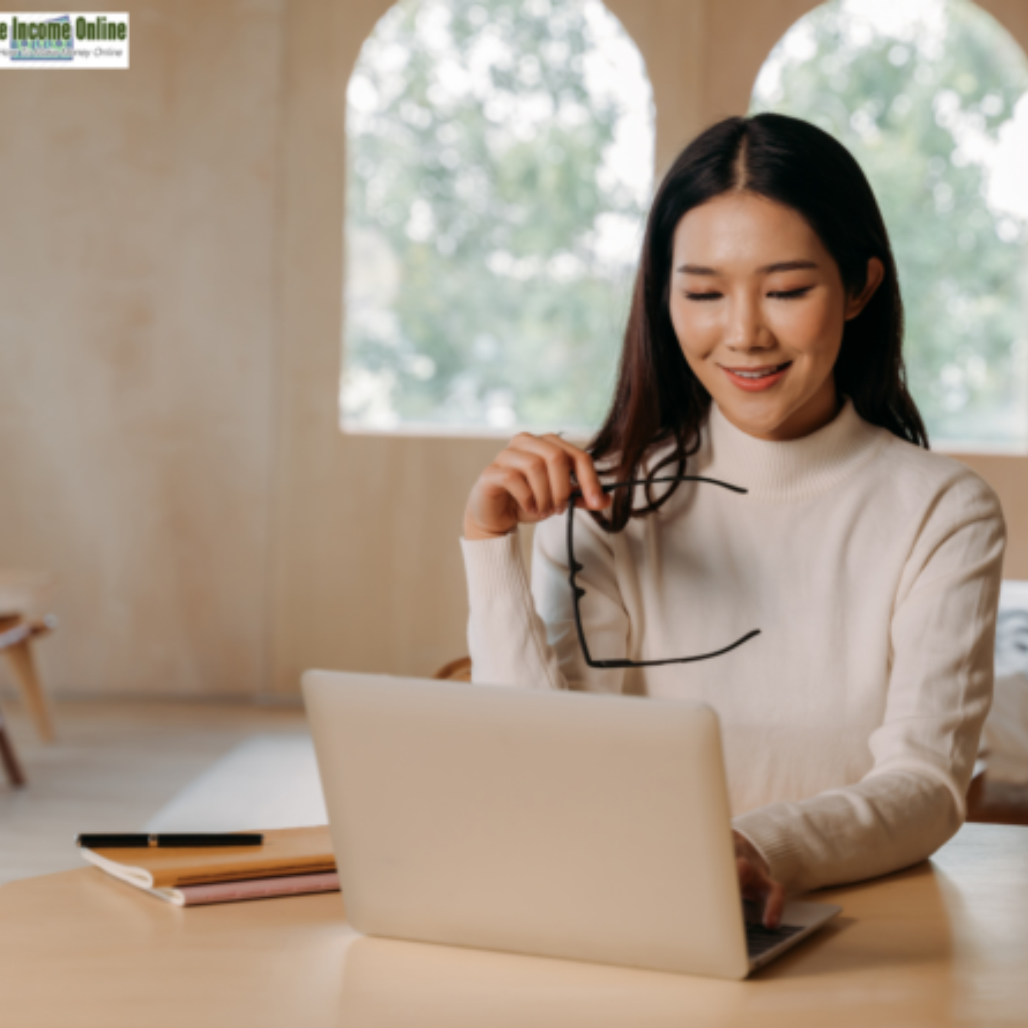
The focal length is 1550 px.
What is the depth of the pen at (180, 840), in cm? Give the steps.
Edge pixels: (76, 840), (263, 840)
Real size across the line of sight ≈ 11.7 cm
Size in the image = 263 - 76 = 187 px
Distance = focal length · real size / size in the image = 1550 · 11.7 / 187 = 97.0 cm
